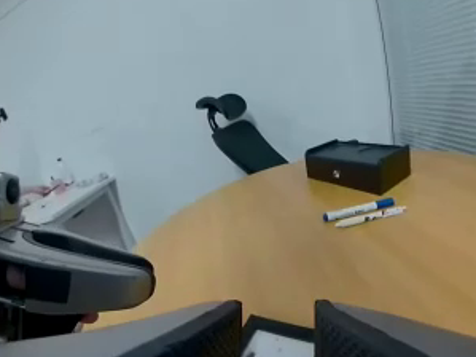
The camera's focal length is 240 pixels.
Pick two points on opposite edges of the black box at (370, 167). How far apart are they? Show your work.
Actual size ≈ 27.1 cm
Opposite edges: (307, 160), (409, 172)
Size in the image = √((409 - 307)² + (172 - 160)²) = 103 px
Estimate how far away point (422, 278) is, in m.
0.277
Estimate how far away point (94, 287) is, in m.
0.107
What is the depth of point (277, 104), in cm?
143.1
